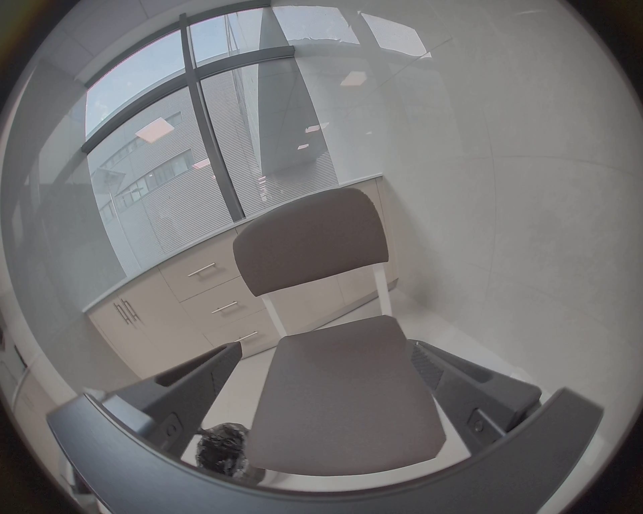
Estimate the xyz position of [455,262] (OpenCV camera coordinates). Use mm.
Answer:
(584, 25, 637)

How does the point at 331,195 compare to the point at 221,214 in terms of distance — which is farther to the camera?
the point at 221,214

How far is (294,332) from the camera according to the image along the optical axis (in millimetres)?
996

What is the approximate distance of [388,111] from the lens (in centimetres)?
60.6

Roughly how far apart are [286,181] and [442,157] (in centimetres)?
101.8

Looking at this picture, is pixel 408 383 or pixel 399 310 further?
pixel 399 310

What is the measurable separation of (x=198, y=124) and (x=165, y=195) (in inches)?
21.14

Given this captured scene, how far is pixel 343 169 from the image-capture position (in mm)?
1191

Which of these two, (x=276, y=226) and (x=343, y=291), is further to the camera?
(x=343, y=291)

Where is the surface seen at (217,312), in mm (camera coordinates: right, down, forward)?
(-542, 293, 803)

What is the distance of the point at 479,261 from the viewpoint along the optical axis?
1.712 feet

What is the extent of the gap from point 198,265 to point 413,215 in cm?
106.1

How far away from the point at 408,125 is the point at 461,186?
0.33 metres

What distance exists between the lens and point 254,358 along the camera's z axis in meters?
0.99

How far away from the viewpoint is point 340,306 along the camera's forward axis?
1033mm

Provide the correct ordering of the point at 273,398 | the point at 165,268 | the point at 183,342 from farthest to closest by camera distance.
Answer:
1. the point at 183,342
2. the point at 165,268
3. the point at 273,398

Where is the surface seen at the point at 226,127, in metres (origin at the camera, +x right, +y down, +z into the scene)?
(-0.657, -0.900, 0.939)

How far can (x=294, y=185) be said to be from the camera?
1240 mm

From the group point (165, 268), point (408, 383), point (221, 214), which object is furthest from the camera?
point (221, 214)

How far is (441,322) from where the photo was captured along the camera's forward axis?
80.2 centimetres

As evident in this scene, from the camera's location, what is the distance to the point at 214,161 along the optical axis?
952mm

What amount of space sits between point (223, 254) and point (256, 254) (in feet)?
1.38

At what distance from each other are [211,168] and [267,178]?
1.308ft
